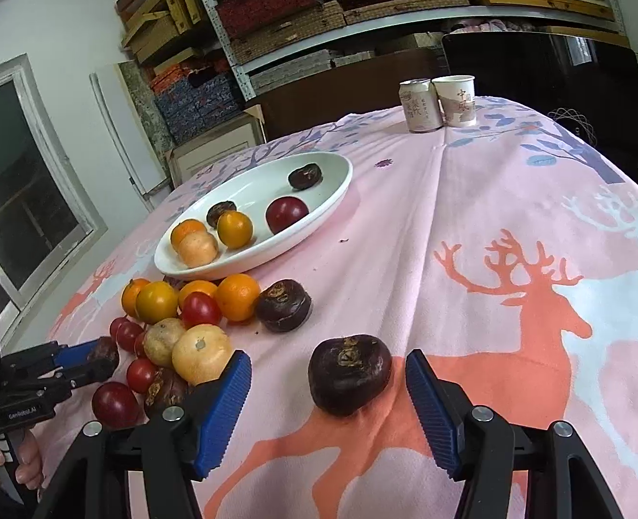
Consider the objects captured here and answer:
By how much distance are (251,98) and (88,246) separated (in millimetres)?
1079

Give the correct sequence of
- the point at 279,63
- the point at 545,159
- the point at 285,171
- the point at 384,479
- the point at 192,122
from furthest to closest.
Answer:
the point at 192,122 > the point at 279,63 > the point at 285,171 > the point at 545,159 > the point at 384,479

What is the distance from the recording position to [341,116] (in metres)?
1.21

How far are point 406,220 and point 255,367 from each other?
17.3cm

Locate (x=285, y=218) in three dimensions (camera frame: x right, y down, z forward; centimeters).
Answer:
(-3.0, -3.6, 26.0)

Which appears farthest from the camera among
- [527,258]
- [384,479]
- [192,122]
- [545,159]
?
[192,122]

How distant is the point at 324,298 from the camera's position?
0.697ft

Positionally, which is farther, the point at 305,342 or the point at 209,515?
the point at 305,342

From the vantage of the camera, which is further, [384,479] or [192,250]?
[192,250]

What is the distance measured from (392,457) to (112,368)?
212 mm

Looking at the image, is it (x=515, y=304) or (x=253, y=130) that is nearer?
(x=515, y=304)

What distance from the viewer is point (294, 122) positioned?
4.205 ft

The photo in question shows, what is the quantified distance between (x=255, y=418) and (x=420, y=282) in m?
0.13

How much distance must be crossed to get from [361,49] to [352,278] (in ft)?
4.43

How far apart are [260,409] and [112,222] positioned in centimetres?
154.0

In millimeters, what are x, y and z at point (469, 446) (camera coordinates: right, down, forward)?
(39, 48, 59)

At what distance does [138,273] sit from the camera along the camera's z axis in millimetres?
392

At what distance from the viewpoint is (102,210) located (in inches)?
47.43

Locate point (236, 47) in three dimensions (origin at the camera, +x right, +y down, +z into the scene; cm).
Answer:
(-39.8, -101.0, 111.2)

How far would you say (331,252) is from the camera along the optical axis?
0.847 feet

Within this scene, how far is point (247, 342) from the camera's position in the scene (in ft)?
0.68

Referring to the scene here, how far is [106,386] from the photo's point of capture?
160 millimetres

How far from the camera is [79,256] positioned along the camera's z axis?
1081 mm
